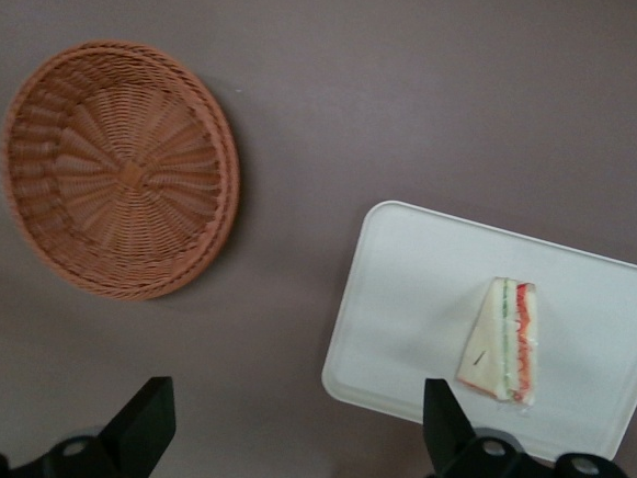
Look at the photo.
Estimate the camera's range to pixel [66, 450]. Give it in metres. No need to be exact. I'd say 0.10 metres.
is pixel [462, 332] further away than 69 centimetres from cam no
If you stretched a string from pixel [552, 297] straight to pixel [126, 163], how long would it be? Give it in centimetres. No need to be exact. roughly 54 centimetres
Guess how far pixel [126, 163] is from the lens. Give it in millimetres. Estimated at 533 millimetres.
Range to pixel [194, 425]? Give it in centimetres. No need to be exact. Somewhere near 59 centimetres.
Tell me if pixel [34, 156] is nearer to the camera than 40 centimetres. no
